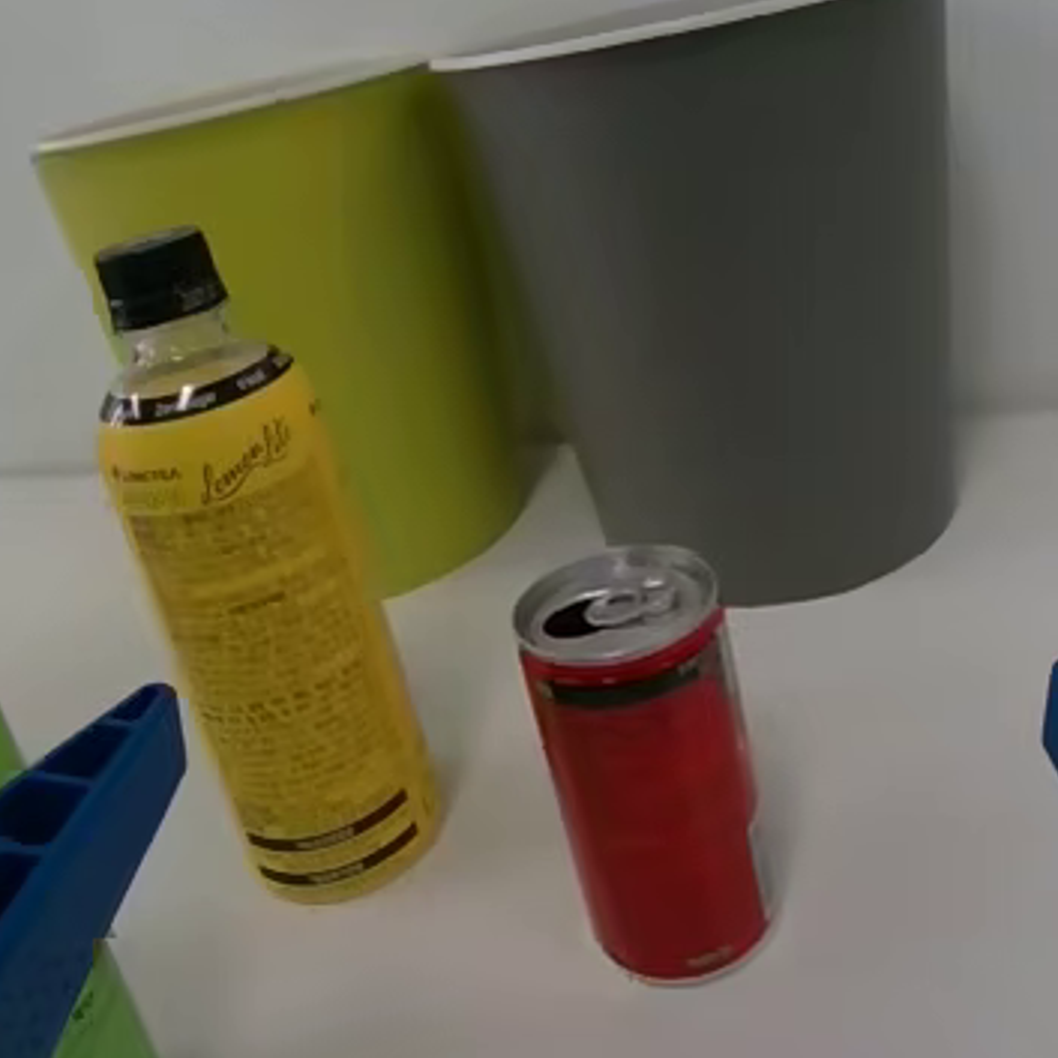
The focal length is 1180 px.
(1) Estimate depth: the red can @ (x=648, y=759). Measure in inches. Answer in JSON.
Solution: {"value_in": 11.0}
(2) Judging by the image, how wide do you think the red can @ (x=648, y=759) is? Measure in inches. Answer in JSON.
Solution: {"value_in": 2.0}
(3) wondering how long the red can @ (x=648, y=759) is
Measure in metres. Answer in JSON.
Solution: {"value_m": 0.113}
